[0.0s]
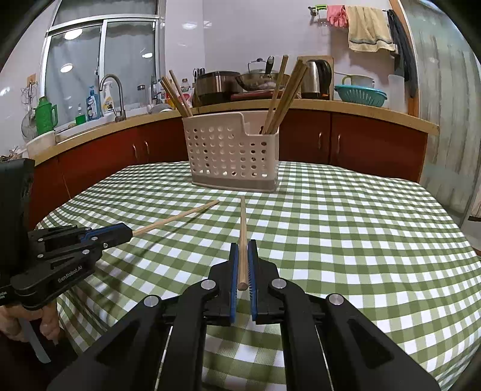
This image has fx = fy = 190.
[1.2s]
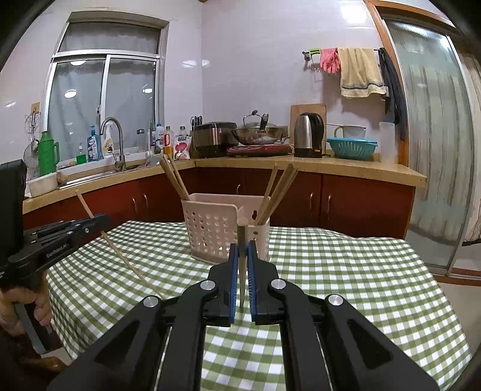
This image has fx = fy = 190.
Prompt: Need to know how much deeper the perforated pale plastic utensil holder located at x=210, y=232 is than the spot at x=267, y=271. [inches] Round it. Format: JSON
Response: {"value_in": 11}

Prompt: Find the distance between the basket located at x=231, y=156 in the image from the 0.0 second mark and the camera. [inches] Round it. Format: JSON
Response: {"value_in": 13}

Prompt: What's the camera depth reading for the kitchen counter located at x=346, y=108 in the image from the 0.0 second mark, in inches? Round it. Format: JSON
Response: {"value_in": 19}

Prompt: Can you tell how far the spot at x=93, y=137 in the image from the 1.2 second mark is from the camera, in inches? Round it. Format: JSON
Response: {"value_in": 37}

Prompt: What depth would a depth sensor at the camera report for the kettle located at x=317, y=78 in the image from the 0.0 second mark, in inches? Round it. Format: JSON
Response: {"value_in": 26}

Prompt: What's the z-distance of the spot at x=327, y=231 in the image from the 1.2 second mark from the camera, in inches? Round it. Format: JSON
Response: {"value_in": 21}

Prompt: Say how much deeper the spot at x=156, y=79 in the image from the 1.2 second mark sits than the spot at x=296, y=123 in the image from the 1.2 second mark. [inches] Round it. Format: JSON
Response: {"value_in": 18}

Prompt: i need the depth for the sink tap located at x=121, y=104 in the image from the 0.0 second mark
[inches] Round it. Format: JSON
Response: {"value_in": 36}

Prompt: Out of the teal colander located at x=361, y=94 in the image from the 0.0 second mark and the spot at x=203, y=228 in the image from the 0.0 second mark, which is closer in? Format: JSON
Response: {"value": "spot at x=203, y=228 in the image from the 0.0 second mark"}

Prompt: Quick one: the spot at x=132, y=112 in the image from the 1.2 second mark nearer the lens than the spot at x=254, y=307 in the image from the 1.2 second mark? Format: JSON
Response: {"value": false}

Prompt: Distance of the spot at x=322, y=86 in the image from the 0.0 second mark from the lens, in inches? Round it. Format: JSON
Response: {"value_in": 26}

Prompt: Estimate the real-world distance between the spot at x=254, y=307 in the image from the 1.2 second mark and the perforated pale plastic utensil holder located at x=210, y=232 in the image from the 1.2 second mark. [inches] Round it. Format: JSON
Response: {"value_in": 12}

